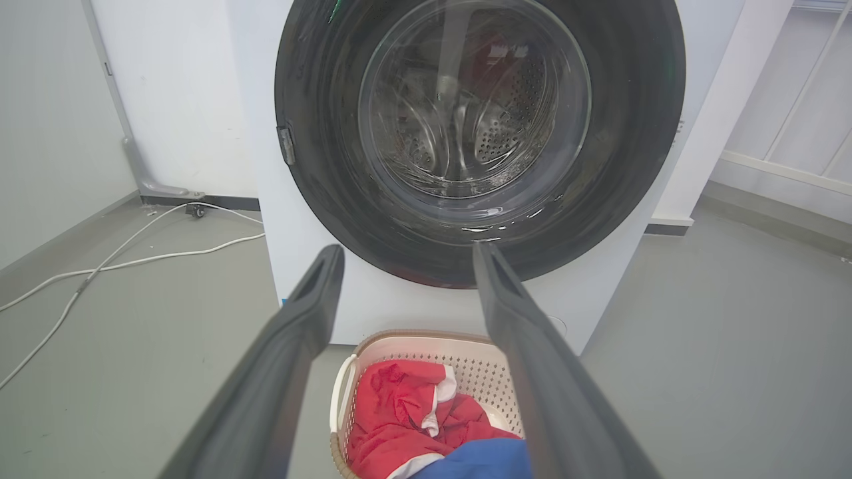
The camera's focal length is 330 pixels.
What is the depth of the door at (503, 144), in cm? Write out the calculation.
Actual size ≈ 48.8 cm
Opposite edges: (280, 144), (669, 144)
Size in pixels = 669 - 280 = 389 px
Distance from the camera = focal length × actual size / size in pixels = 330 × 48.8 / 389 = 41.4 cm
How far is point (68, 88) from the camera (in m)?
0.836
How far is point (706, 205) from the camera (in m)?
1.422
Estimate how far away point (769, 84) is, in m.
1.242
